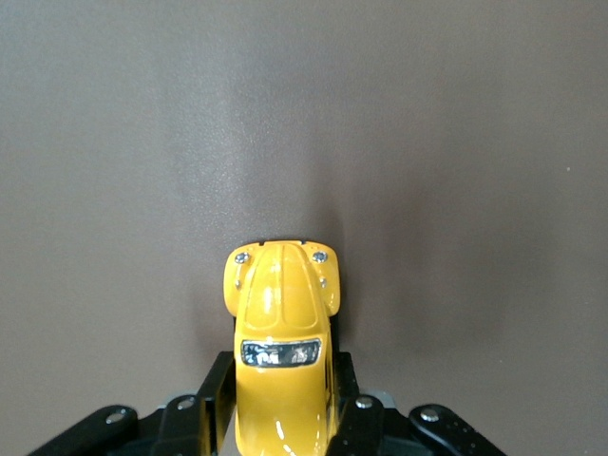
Operator: Guess how far point (462, 414) is from the lens. I need it in cm. Answer in a sentence.
Robot: From where the picture was taken, point (462, 414) is about 17.1cm away.
Operator: Depth estimate for point (144, 271), please. I need it in cm. Answer in a sentence.
Robot: The distance between the lens and point (144, 271) is 16.4cm.
Operator: How far from the camera would you say point (448, 325) is, in cm? Answer in a sentence.
Robot: Along the camera's viewing axis, point (448, 325) is 16.4cm out.
Operator: What's the distance from my viewpoint to point (125, 299), in cm? Answer in a sentence.
Robot: The range from the camera to point (125, 299) is 16.6cm.
Operator: depth of point (57, 339)
I need it in cm. Answer in a sentence.
Robot: In this image, the depth of point (57, 339) is roughly 17.0cm.
Operator: From this vantage point, how far off is point (375, 268), in cm? Answer in a sentence.
Robot: The range from the camera to point (375, 268) is 16.1cm.
Operator: How far is point (349, 251) located from point (57, 339), in cm? Answer in a sentence.
Robot: The segment joining point (349, 251) and point (57, 339) has a length of 14.1cm.
